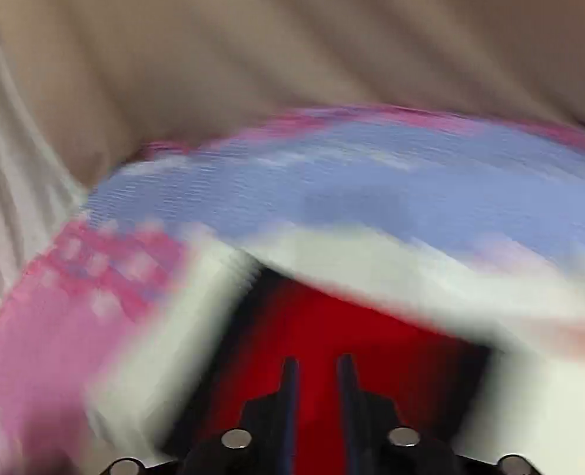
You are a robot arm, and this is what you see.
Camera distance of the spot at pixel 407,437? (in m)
The depth is 0.072 m.
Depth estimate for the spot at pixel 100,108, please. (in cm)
I'd say 56.1 cm.
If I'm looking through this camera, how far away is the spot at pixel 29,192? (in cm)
Estimated at 52.8 cm.
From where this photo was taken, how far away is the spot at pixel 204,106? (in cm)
49.8 cm or so.
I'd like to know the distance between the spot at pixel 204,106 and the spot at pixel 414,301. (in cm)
Estimated: 42.3 cm.
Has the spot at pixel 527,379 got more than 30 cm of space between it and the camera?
no
